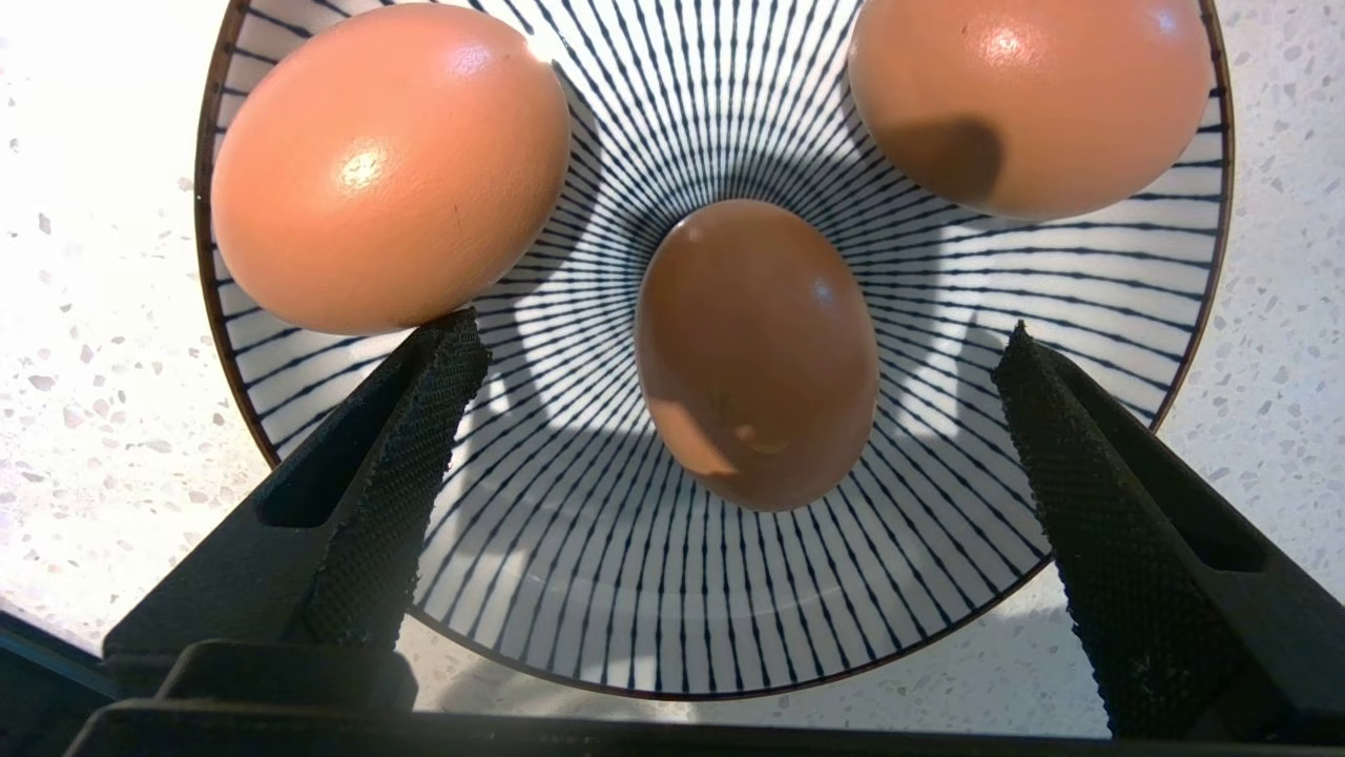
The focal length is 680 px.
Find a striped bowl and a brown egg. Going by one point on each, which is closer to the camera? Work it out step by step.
Striped bowl: pixel (646, 592), depth: about 16.1 cm
Brown egg: pixel (394, 154), depth: about 9.1 cm
Depths: 9.1 < 16.1
Closer: brown egg
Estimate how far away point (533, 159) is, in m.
0.101
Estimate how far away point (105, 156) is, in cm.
13.1
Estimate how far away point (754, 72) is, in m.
0.134
